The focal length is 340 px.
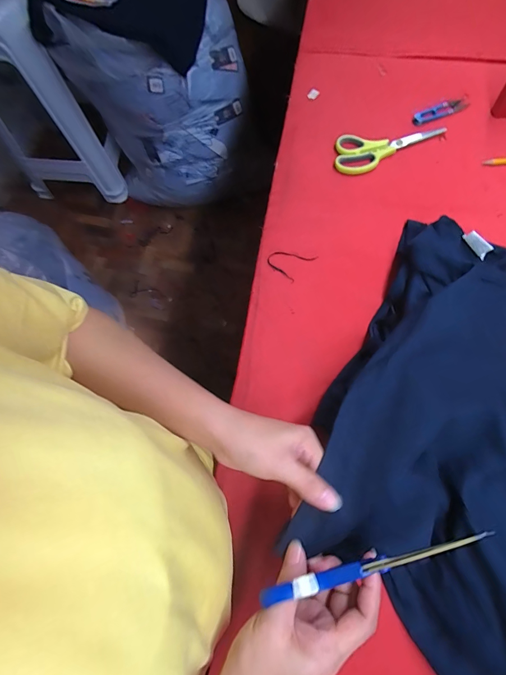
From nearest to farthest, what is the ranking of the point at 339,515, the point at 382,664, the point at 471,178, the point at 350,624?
the point at 350,624, the point at 339,515, the point at 382,664, the point at 471,178

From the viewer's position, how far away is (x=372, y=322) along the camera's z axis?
0.428 metres

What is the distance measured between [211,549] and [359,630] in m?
0.121

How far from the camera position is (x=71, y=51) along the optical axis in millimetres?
1000

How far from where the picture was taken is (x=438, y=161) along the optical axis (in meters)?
0.498

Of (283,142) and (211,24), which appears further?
(211,24)

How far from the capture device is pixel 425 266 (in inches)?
15.21

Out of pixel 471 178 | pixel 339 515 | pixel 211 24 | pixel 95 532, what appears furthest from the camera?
pixel 211 24

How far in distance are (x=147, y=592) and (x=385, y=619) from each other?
26.9cm

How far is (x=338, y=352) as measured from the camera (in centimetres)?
42.3

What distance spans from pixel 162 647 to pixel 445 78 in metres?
0.815

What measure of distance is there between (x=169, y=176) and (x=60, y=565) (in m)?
1.420

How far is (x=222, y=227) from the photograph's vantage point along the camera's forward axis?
59.05 inches

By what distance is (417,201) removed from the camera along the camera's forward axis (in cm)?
47.4

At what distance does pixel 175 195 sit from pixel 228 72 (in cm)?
48.3

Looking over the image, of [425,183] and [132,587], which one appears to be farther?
[425,183]

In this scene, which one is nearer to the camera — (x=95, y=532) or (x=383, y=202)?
(x=95, y=532)

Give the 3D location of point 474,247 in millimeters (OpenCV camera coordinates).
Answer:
(280, -113, 395)

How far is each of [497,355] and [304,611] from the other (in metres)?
0.308

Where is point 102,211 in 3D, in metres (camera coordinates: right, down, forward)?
(-0.640, -0.553, 1.551)

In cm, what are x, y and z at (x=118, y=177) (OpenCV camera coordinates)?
(-54.3, -66.2, 146.2)

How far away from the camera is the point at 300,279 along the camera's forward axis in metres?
0.463

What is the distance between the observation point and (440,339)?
341 millimetres
